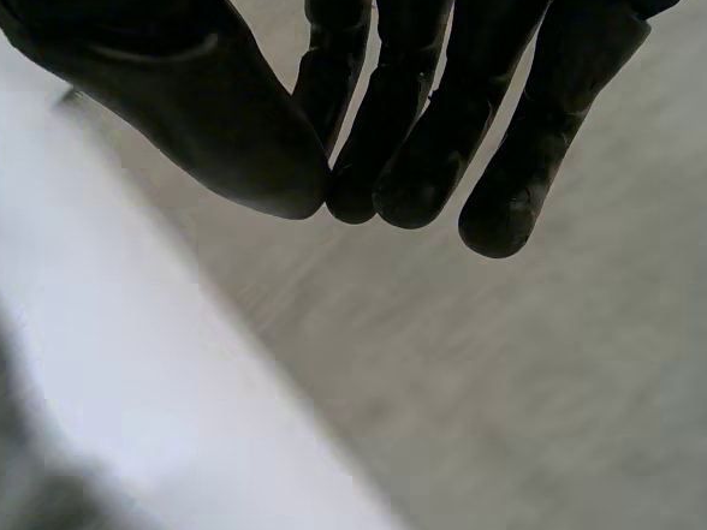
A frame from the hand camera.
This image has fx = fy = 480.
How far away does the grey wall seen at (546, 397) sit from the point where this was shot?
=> About 21.8 inches
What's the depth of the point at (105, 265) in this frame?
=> About 20.5 inches
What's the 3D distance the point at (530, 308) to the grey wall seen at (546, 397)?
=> About 4.1 inches
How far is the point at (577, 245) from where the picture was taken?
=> About 22.3 inches
